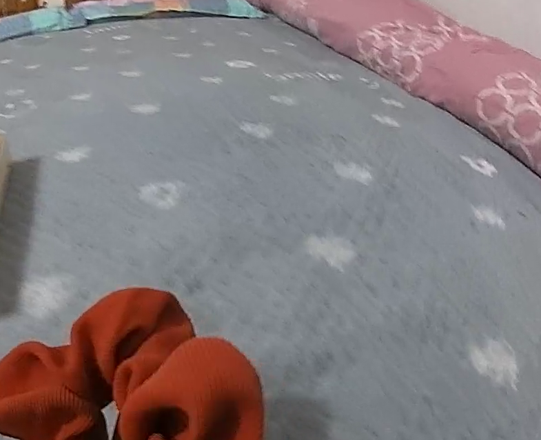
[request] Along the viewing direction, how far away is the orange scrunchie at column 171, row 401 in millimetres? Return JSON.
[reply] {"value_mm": 75}
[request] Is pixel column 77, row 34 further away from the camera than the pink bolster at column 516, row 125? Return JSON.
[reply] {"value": true}
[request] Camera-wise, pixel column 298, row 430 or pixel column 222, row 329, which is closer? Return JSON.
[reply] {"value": "pixel column 298, row 430"}
